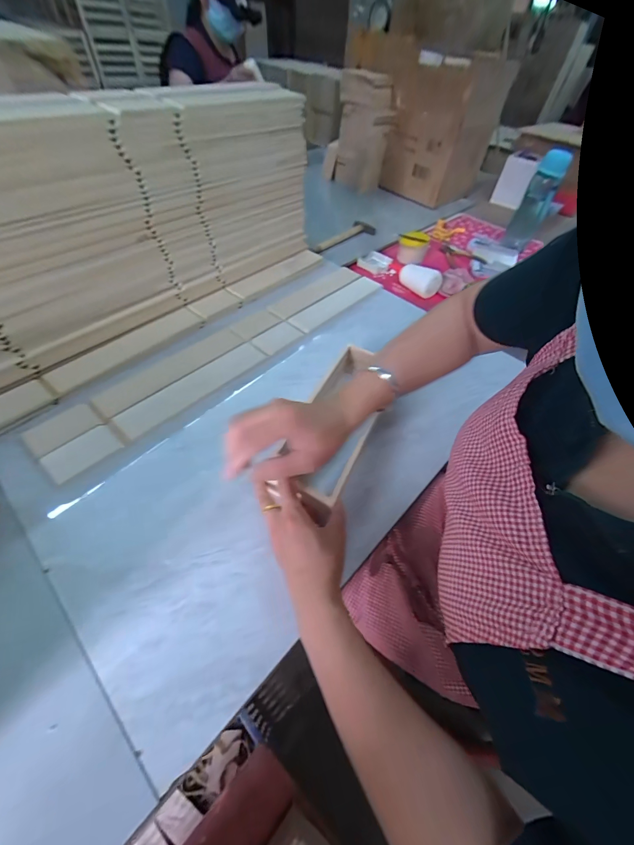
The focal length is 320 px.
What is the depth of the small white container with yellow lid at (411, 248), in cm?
91.1
